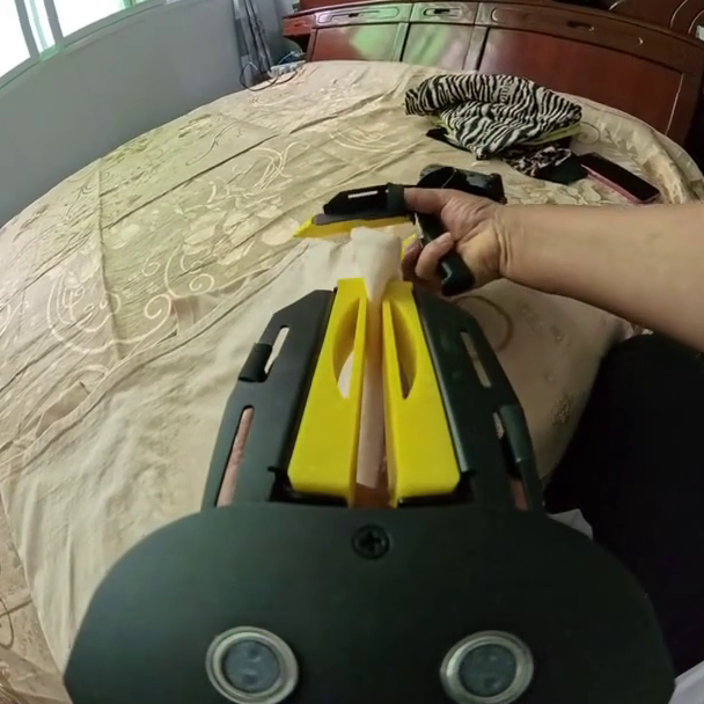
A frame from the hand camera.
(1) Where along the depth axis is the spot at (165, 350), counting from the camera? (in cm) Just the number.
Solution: 42.1
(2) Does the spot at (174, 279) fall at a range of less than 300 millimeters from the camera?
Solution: No.
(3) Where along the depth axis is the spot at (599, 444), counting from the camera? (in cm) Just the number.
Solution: 33.2
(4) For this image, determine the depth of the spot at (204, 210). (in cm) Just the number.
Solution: 65.2
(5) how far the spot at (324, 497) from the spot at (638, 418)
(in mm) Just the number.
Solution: 410
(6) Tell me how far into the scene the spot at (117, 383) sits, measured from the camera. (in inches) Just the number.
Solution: 15.3
